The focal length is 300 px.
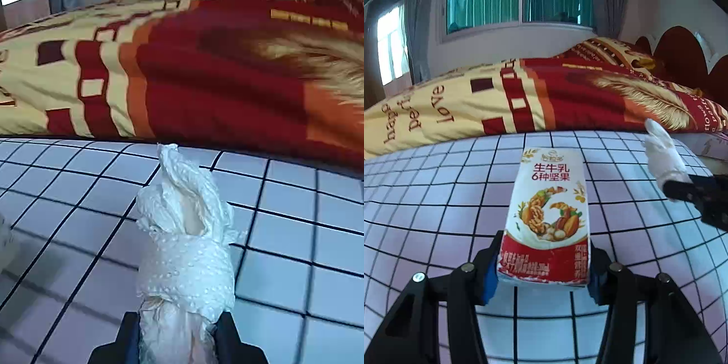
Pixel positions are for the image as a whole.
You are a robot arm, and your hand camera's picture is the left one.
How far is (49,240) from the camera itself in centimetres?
20.7

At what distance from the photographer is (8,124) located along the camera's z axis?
1.214 feet

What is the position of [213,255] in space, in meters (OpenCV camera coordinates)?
(0.012, 0.027, 0.108)

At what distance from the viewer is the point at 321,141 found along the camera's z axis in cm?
25.8

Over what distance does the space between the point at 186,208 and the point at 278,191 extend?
0.136 metres

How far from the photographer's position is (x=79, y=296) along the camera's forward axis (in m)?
0.168

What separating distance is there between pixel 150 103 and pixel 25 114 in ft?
0.606

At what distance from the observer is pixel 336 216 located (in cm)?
21.0

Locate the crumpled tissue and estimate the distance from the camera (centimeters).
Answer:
[187,259], 10.9 centimeters

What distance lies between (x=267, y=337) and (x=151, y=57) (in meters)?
0.275

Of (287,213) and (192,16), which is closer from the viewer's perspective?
(287,213)

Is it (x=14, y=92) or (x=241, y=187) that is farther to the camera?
(x=14, y=92)

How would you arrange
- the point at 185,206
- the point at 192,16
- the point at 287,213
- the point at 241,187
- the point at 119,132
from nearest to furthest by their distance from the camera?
the point at 185,206, the point at 287,213, the point at 241,187, the point at 119,132, the point at 192,16

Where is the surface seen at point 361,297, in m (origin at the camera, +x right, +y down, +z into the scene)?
(0.112, 0.065, 0.153)

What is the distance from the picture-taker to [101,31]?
13.72 inches

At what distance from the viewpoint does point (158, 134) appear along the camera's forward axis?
1.008ft

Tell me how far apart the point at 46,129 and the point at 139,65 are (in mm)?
146

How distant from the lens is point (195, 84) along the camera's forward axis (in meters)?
0.287
